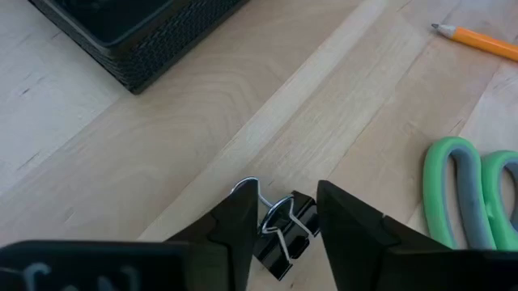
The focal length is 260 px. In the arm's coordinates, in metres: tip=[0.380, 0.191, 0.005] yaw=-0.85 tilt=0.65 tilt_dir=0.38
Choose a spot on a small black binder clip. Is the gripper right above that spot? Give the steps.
Small black binder clip: at (285, 242)
Spot straight below the gripper: (277, 196)
Gap right in the picture ≈ 0.003 m
Gap up in the picture ≈ -0.020 m
Picture right, in the arm's axes = (cos(yaw), sin(yaw)) = (cos(-0.85), sin(-0.85)) = (0.660, -0.751)
Picture up, in the arm's axes = (-sin(yaw), cos(yaw)) = (0.751, 0.660)
Move = gap right × picture right + gap up × picture up = 0.003 × (0.660, -0.751) + (-0.020) × (0.751, 0.660) = (-0.013, -0.015) m
Target = tip + move = (0.380, 0.191) + (-0.013, -0.015) = (0.367, 0.176) m
Length of the move = √((-0.013)² + (-0.015)²) = 0.01985 m
Lined up (within 0.02 m)? 0.01985 < 0.02, so yes
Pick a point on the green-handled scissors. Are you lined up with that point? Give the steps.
Green-handled scissors: at (473, 191)
Spot straight below the gripper: (277, 196)
Gap right in the picture ≈ 0.107 m
Gap up in the picture ≈ 0.003 m
Picture right, in the arm's axes = (cos(yaw), sin(yaw)) = (cos(-0.85), sin(-0.85)) = (0.660, -0.751)
Picture up, in the arm's axes = (-sin(yaw), cos(yaw)) = (0.751, 0.660)
Move = gap right × picture right + gap up × picture up = 0.107 × (0.660, -0.751) + 0.003 × (0.751, 0.660) = (0.073, -0.078) m
Target = tip + move = (0.380, 0.191) + (0.073, -0.078) = (0.453, 0.113) m
Length of the move = √(0.073² + (-0.078)²) = 0.107 m
Lined up (within 0.02 m)? 0.107 ≥ 0.02, so no
